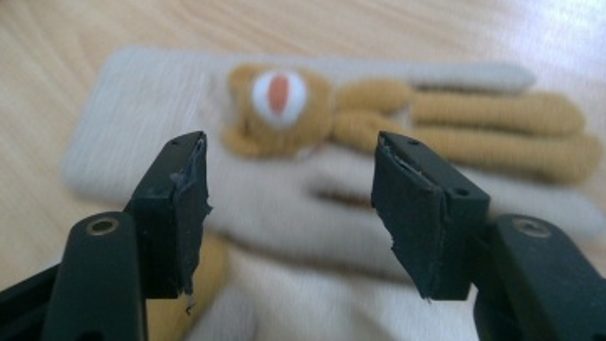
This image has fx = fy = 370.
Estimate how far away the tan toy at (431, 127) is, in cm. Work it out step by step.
True span ≈ 14.5 cm
Endpoints: (238, 109), (599, 143)
Span in pixels = √((599 - 238)² + (143 - 109)²) = 363 px
Depth = focal length · true span / span in pixels = 370 · 14.5 / 363 = 14.8 cm
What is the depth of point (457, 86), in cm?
16.2
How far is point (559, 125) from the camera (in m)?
0.147
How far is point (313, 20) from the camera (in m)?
0.189
